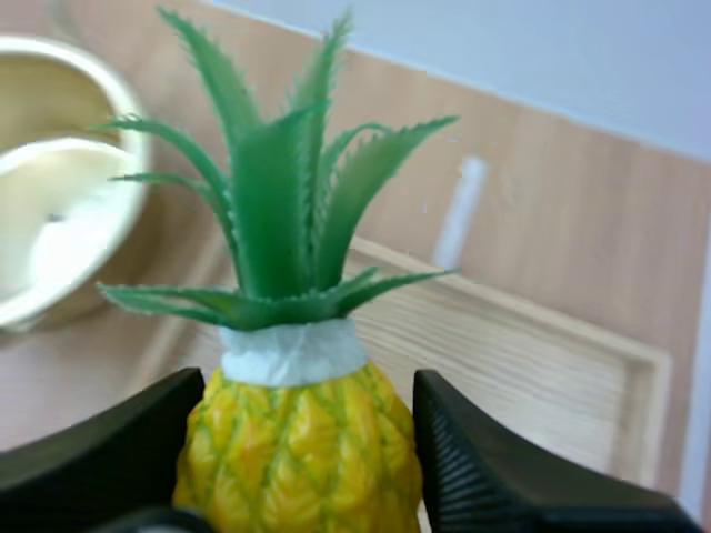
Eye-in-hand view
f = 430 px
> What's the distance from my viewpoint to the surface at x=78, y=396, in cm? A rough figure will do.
19 centimetres
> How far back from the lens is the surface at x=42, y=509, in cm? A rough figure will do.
6 centimetres
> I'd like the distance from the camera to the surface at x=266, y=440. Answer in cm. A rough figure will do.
8 centimetres
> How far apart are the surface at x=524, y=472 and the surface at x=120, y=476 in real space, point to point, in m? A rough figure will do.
0.07 metres
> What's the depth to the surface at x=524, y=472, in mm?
66 millimetres
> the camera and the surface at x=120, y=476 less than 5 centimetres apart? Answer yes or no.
no
